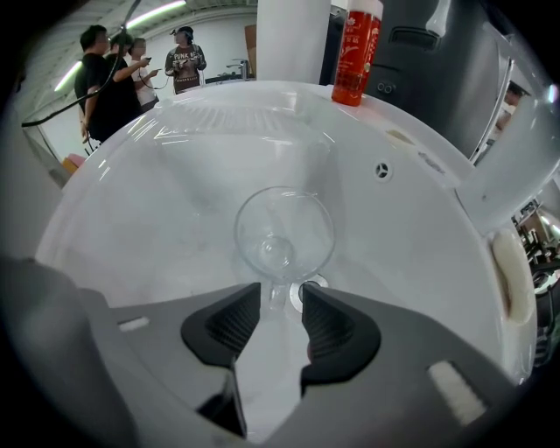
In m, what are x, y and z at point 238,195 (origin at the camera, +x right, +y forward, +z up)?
(-0.071, 0.200, 0.040)

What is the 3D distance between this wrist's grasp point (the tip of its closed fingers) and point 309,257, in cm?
9.6

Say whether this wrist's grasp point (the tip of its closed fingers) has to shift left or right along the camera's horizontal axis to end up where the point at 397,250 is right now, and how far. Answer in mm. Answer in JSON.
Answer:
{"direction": "right", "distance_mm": 132}

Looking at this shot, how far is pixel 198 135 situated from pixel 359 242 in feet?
1.008

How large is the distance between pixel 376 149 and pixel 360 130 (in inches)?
1.70

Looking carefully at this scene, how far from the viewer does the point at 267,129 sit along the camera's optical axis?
8.07 inches

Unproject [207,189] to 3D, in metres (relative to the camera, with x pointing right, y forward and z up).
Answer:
(-0.119, 0.189, 0.049)

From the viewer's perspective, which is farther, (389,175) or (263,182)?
(263,182)

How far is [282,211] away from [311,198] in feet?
0.183

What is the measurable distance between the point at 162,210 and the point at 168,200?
0.060 feet

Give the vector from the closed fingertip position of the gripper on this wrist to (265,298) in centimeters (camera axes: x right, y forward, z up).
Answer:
(-1.7, 5.8, -5.4)

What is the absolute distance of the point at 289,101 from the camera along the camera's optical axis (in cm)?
27.1

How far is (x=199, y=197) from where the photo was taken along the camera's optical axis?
18.6 cm

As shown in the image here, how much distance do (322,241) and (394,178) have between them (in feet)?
0.429

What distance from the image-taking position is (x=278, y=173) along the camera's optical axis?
20.7cm

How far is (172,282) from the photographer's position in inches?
5.76

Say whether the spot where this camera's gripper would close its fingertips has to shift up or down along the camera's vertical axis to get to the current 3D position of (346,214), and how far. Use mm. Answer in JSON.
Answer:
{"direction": "up", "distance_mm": 62}

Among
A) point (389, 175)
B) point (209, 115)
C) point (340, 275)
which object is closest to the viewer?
point (389, 175)

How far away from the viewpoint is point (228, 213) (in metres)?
0.196

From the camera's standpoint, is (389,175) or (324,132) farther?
(324,132)

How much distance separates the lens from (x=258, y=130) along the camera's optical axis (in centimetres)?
20.0

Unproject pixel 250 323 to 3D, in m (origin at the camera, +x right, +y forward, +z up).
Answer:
(-0.027, 0.091, -0.084)

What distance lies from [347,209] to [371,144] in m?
0.096

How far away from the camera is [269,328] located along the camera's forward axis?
0.148 meters

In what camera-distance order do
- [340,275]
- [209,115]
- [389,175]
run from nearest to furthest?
[389,175] → [340,275] → [209,115]

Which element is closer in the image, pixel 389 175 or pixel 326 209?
pixel 389 175

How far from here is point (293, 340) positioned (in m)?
0.141
